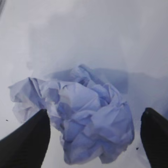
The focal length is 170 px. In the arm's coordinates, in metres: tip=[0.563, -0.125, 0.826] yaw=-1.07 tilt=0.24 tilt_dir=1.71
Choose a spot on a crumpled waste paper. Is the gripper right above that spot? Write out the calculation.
Crumpled waste paper: pixel (88, 115)
Going straight down, the gripper lands at: (94, 113)
Gap right in the image ~ 0.002 m
Gap up in the image ~ 0.012 m
Image right, in the arm's axes = (cos(yaw), sin(yaw)) = (cos(-1.07), sin(-1.07)) = (0.480, -0.877)
Image up, in the arm's axes = (-sin(yaw), cos(yaw)) = (0.877, 0.480)
Move = gap right * image right + gap up * image up = 0.002 * (0.480, -0.877) + 0.012 * (0.877, 0.480) = (0.011, 0.004) m
Goal = tip + move = (0.563, -0.125) + (0.011, 0.004) = (0.574, -0.121) m
Length of the move = sqrt(0.011**2 + 0.004**2) = 0.012 m
Lined up (within 0.02 m)? 0.012 < 0.02, so yes
